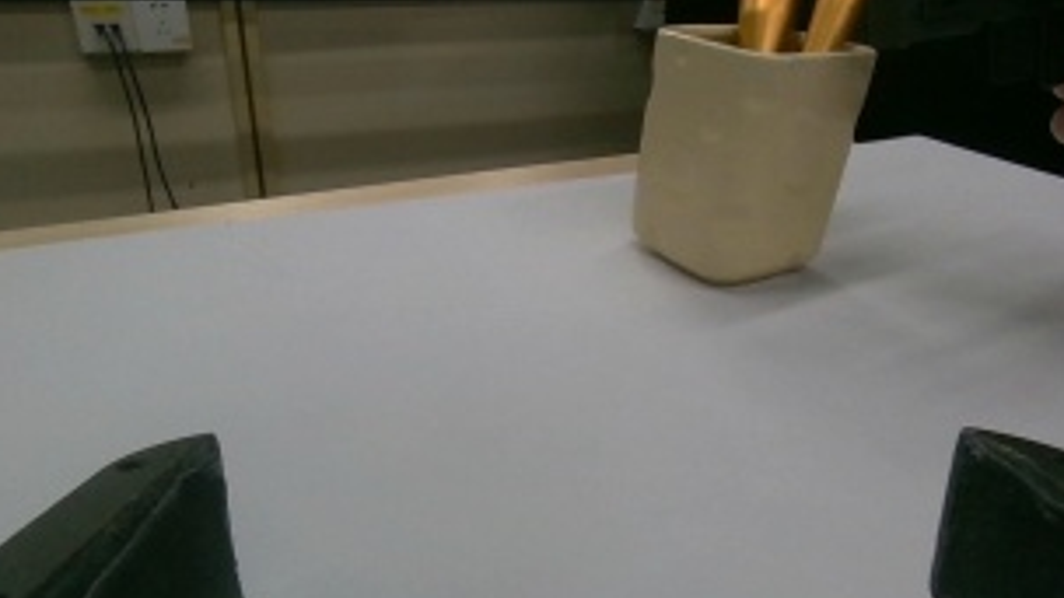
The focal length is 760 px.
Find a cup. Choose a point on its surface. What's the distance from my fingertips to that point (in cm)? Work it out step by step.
Where the fingertips would meet: pixel (573, 463), depth ≈ 11.4 cm
Cup: pixel (750, 113), depth ≈ 32.9 cm
Forward = object depth - fingertip depth = 32.9 - 11.4 = 21.5 cm
Right of the fingertips ≈ 9.5 cm
Down from the fingertips ≈ -13.8 cm
Distance = √(forward² + right² + down²) = √(21.5² + 9.5² + (-13.8)²) = 27.3 cm
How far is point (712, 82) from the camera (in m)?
0.336
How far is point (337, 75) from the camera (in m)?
1.453
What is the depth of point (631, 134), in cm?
190.8
